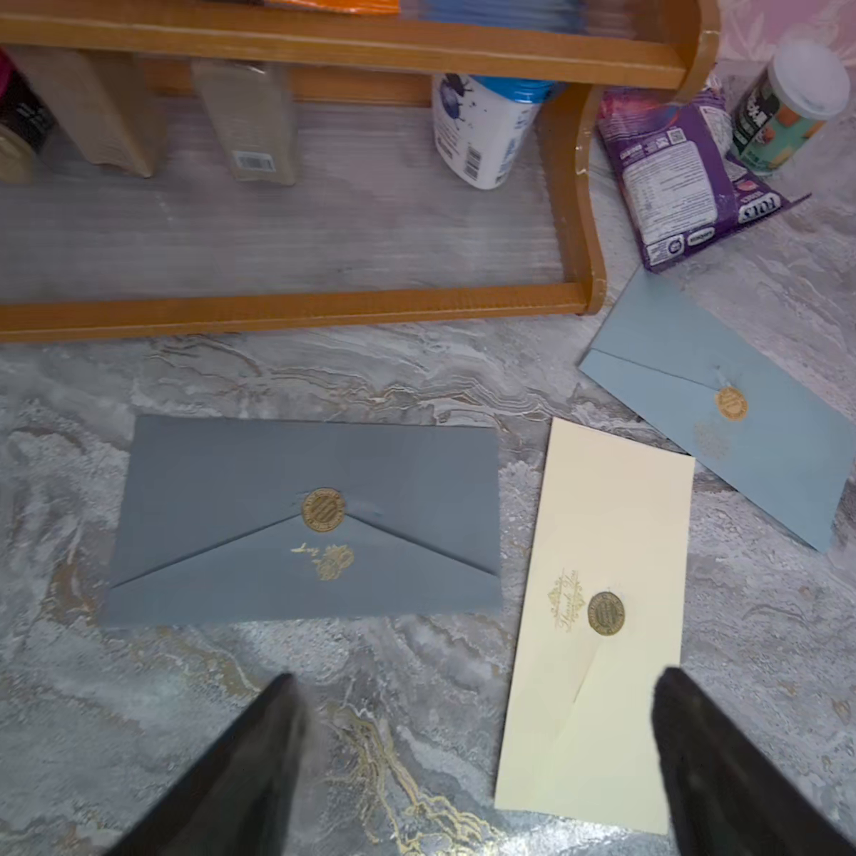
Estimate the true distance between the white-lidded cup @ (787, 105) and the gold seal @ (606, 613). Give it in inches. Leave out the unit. 15.4
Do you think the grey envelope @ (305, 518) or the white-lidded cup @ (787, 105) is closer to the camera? grey envelope
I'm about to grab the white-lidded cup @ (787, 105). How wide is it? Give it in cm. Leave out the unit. 6.2
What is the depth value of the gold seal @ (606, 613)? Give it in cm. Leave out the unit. 31.1
